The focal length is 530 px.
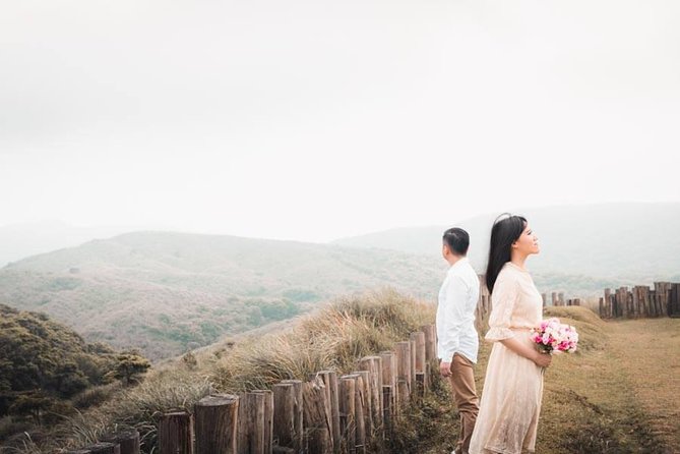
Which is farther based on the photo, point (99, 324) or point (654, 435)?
point (99, 324)

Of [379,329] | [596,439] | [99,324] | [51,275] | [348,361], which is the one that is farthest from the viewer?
[51,275]

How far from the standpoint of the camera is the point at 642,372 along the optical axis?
8938 millimetres

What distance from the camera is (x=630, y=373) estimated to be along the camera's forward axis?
8867 millimetres

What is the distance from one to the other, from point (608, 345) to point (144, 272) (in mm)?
50119

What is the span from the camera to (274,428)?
438 cm

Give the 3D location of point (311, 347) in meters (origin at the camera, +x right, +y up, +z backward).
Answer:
(-0.38, -1.59, -7.02)

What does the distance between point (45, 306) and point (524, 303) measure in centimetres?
3615

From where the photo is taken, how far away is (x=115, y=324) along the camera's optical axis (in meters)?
31.2

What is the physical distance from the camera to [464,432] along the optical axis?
197 inches

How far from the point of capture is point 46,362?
17.4 m

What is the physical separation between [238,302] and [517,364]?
36.1 metres

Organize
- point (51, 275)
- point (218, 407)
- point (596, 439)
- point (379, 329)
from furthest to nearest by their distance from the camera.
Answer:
1. point (51, 275)
2. point (379, 329)
3. point (596, 439)
4. point (218, 407)

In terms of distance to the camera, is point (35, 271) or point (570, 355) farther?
point (35, 271)

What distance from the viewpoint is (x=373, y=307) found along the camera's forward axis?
10164 mm

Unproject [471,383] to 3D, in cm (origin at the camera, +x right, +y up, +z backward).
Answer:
(126, -149, -508)

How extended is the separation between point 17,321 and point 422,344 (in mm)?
18101

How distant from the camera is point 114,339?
93.5 feet

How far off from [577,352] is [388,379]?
581 centimetres

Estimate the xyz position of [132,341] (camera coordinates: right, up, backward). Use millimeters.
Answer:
(-11151, -6149, -28531)

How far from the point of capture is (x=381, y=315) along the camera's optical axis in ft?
32.3

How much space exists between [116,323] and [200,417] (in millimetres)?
30924

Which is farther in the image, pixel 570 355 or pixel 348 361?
pixel 570 355
